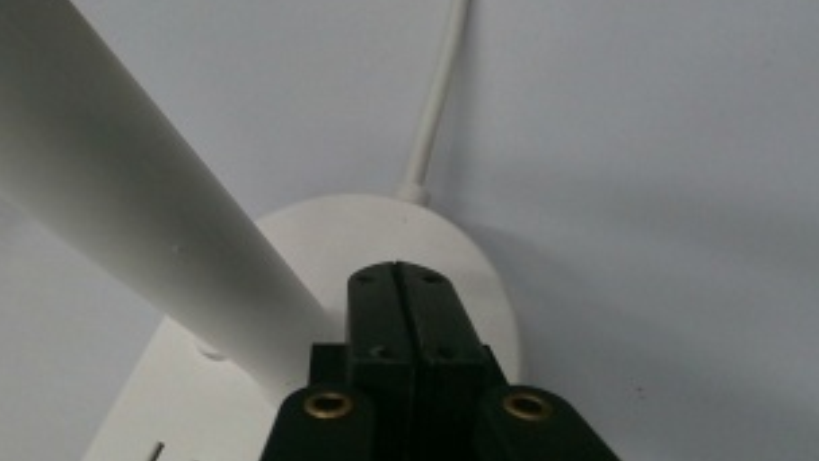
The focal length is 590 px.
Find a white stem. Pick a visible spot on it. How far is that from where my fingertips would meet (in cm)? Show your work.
Where the fingertips would meet: pixel (379, 300), depth ≈ 11.2 cm
White stem: pixel (60, 146), depth ≈ 6.6 cm
Forward = object depth − fingertip depth = 6.6 − 11.2 = -4.6 cm
Right of the fingertips ≈ -3.9 cm
Down from the fingertips ≈ -2.0 cm
Distance = √(forward² + right² + down²) = √((-4.6)² + (-3.9)² + (-2.0)²) = 6.4 cm
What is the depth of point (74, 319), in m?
0.218
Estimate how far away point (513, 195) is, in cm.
18.1
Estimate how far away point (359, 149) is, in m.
0.210
